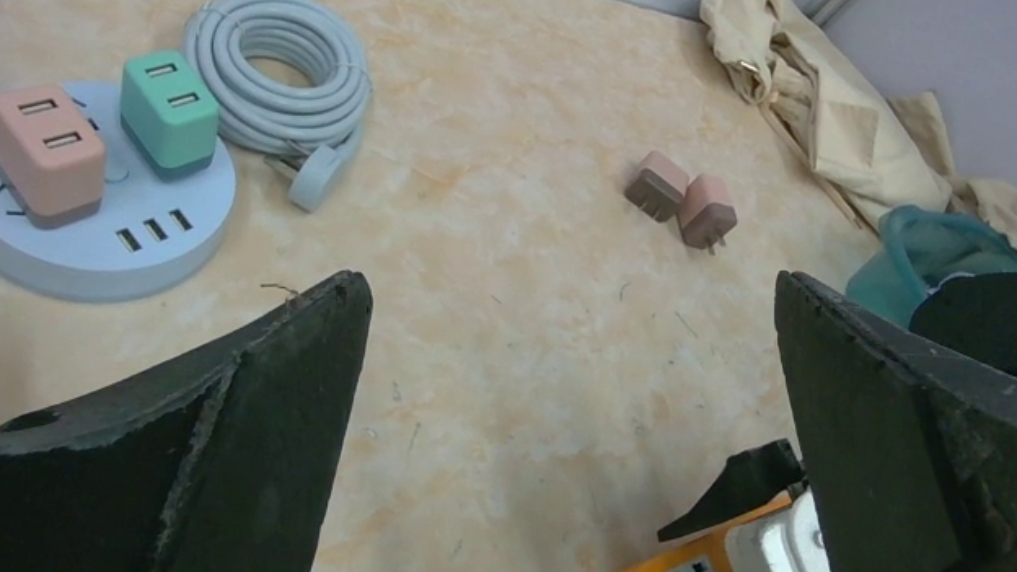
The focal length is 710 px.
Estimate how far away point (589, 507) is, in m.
0.383
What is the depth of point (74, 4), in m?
0.398
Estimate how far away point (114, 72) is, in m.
0.387
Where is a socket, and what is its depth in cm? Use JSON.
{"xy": [119, 255], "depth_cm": 30.4}
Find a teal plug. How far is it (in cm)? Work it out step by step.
Pixel: (168, 106)
Edges: (132, 58), (204, 167)
Apparent size = √((204 - 132)² + (167 - 58)²) = 131 px
Real size ≈ 5.6 cm
Distance = focal length × real size / apparent size = 710 × 5.6 / 131 = 30.4 cm
